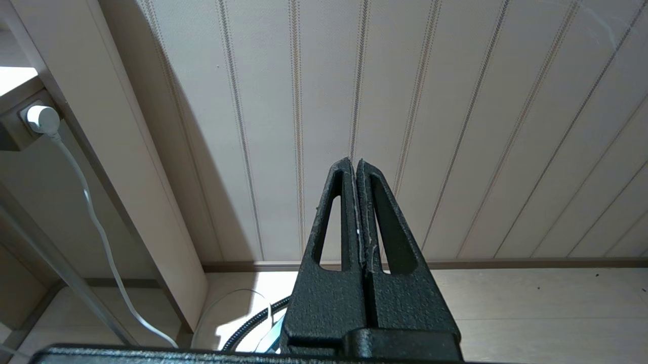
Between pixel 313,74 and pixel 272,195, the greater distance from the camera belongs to pixel 272,195.
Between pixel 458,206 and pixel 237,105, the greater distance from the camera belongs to pixel 458,206.
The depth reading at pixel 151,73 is 48.5 centimeters.
